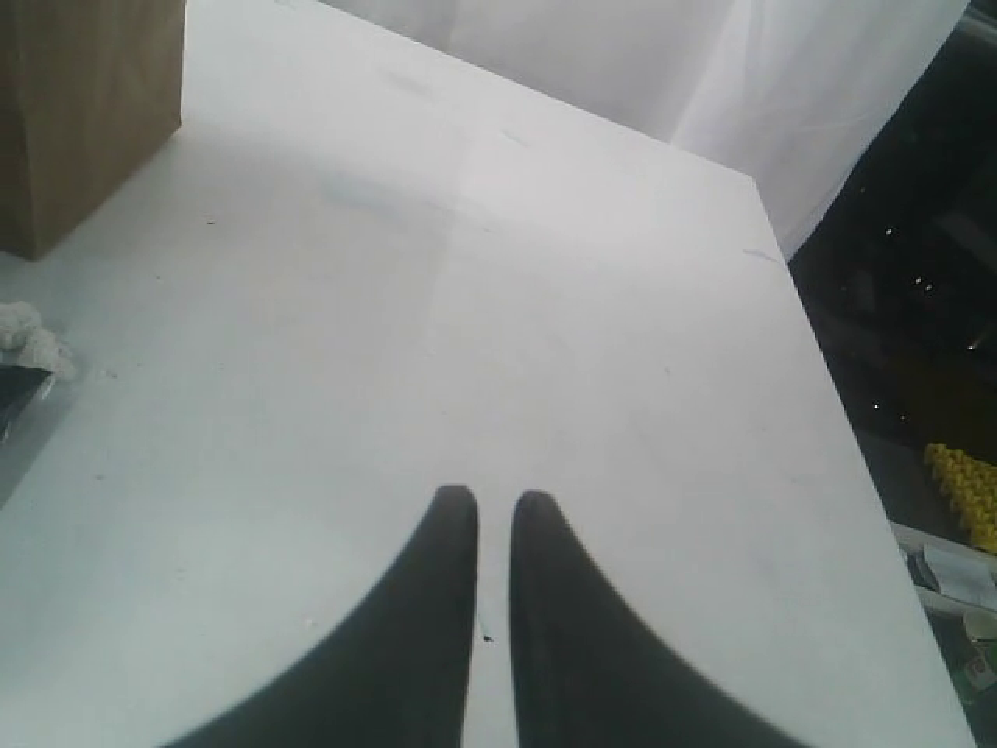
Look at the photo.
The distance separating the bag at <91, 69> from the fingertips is 30.3 cm.
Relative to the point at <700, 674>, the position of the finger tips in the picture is higher.
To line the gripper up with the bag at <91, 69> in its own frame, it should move 16.7 cm left and 6.6 cm up.
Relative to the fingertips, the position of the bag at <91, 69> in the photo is higher.
